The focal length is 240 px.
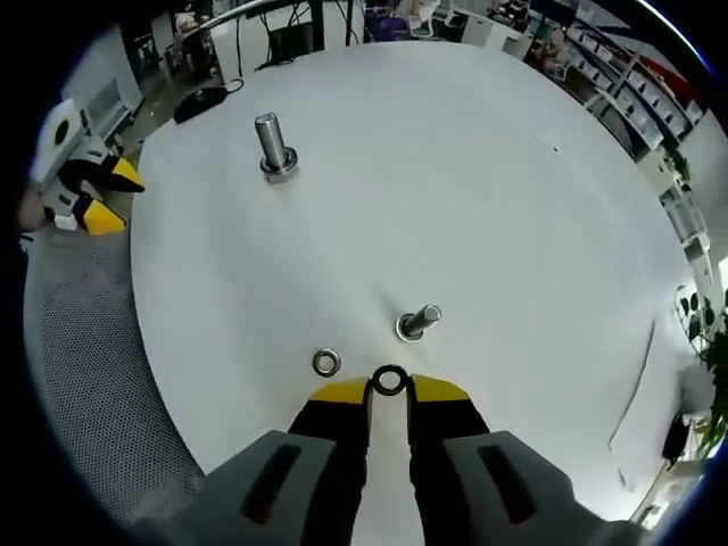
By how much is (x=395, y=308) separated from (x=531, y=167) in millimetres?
260

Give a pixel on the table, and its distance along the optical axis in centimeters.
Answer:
(512, 170), 23.7 centimeters

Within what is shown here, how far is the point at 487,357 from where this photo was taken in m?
0.16

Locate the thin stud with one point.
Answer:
(419, 323)

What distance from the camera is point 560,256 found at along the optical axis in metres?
0.20

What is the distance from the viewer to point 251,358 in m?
0.15

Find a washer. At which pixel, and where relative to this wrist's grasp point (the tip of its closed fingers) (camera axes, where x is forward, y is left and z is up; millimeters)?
(389,380), offset (5, 4, -9)

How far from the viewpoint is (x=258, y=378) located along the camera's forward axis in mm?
146

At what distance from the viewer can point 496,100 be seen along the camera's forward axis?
309 mm

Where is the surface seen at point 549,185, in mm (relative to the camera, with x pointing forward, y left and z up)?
(237, -222, 111)

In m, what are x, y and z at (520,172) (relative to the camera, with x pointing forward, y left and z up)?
(0.238, -0.174, 0.122)

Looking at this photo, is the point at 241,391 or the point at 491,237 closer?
the point at 241,391

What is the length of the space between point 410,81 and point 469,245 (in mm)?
310

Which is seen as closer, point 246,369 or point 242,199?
point 246,369

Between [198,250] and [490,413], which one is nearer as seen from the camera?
[490,413]

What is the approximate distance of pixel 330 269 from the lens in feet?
0.59

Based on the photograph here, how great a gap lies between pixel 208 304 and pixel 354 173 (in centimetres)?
17.5

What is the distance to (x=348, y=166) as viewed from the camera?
8.52 inches

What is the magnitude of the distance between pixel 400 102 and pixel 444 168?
0.451ft

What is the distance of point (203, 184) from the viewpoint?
0.668 ft
